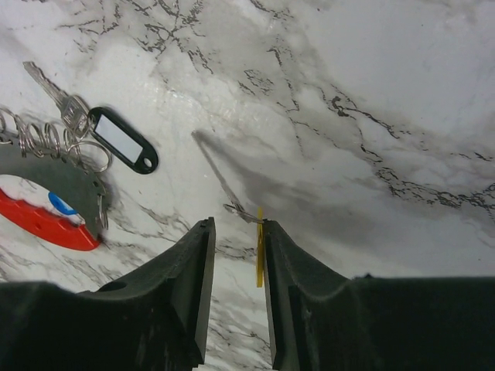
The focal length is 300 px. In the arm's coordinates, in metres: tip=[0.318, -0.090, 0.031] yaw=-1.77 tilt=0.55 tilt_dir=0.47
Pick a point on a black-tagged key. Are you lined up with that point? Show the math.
Black-tagged key: at (112, 131)
Where the gripper would land: (251, 209)
Error right in the image ≈ -0.083 m
Error up in the image ≈ 0.037 m
Image right, in the arm's axes = (cos(yaw), sin(yaw)) = (cos(-1.77), sin(-1.77)) = (-0.198, -0.980)
Image up, in the arm's axes = (-sin(yaw), cos(yaw)) = (0.980, -0.198)
Move = error right * image right + error up * image up = -0.083 * (-0.198, -0.980) + 0.037 * (0.980, -0.198) = (0.053, 0.074) m
Target = tip + move = (0.318, -0.090) + (0.053, 0.074) = (0.371, -0.016) m
Distance to move = sqrt(0.053^2 + 0.074^2) = 0.091 m
Lined up (within 0.02 m)? 0.091 >= 0.02, so no
